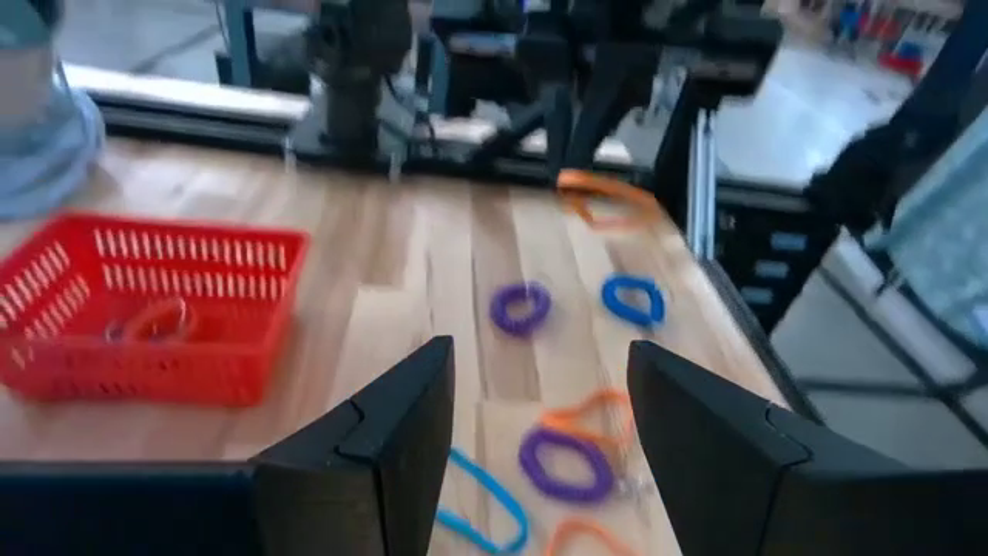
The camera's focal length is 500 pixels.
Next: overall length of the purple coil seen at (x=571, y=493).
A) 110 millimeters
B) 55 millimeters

B) 55 millimeters

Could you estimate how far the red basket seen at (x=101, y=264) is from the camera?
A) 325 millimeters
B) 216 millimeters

A) 325 millimeters

